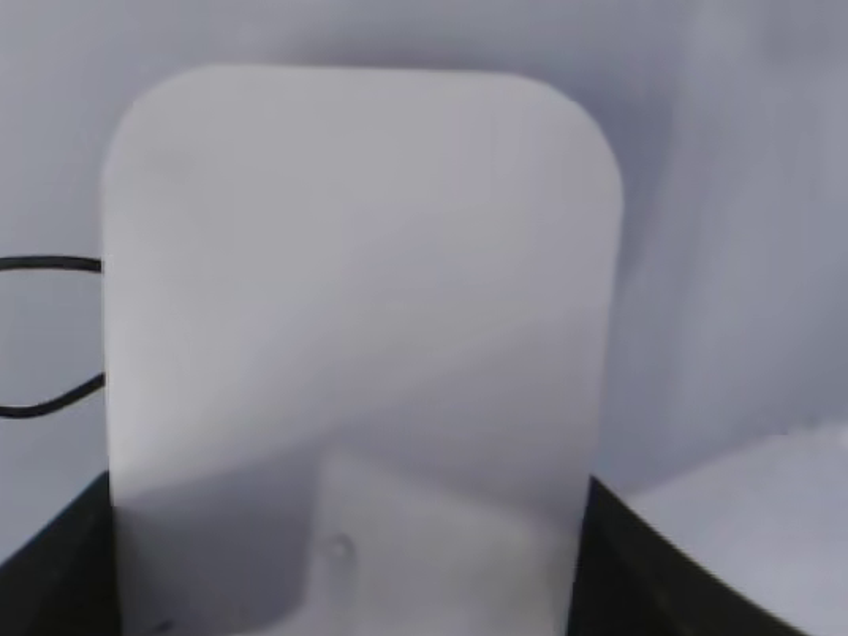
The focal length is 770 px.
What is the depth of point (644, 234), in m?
0.15
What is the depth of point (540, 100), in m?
0.09
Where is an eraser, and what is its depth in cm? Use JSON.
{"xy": [358, 364], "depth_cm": 9.5}
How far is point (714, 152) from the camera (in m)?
0.14
